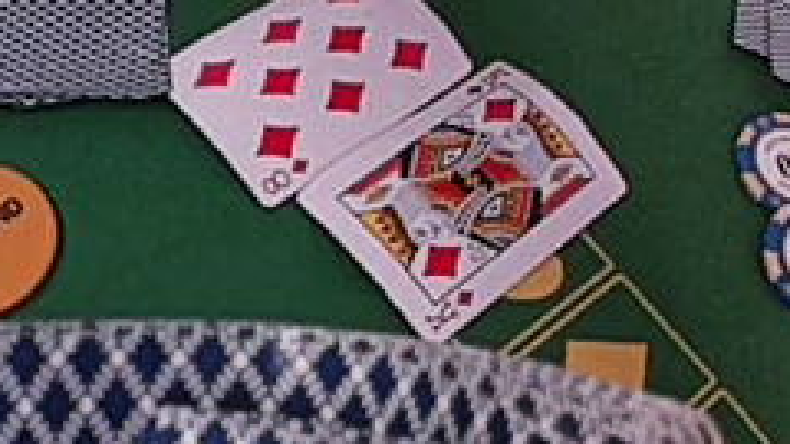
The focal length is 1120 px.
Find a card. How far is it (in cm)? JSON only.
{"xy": [462, 195], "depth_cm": 32.0}
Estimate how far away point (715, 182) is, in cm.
33.0
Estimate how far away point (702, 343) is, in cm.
30.9
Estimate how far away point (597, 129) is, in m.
0.336
